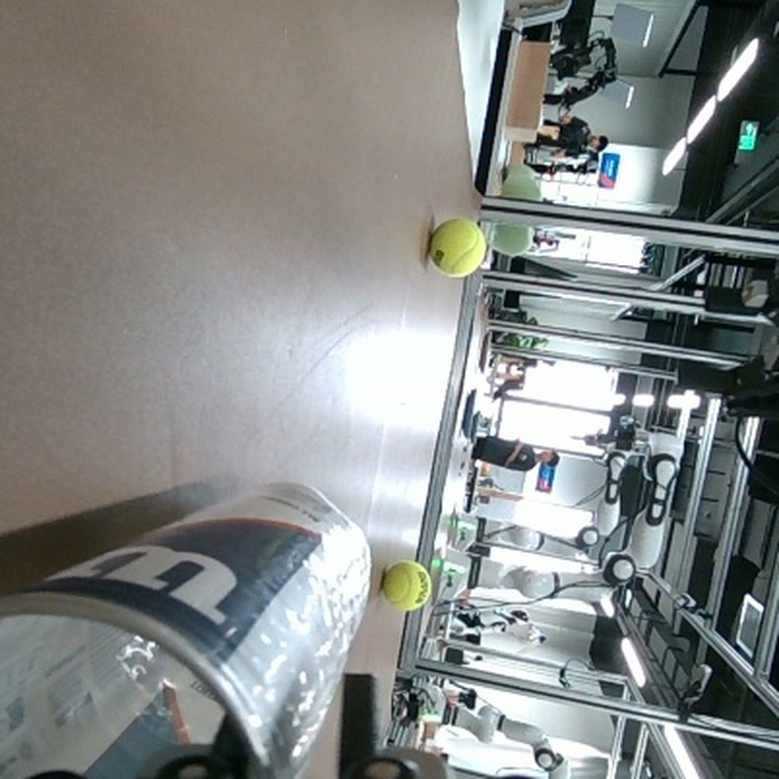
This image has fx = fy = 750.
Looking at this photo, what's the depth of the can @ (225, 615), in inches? roughly 5.7 inches
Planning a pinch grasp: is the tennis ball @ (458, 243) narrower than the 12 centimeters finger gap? yes
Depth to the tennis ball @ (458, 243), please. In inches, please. roughly 35.6 inches
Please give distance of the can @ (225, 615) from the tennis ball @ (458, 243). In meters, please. roughly 0.827 meters
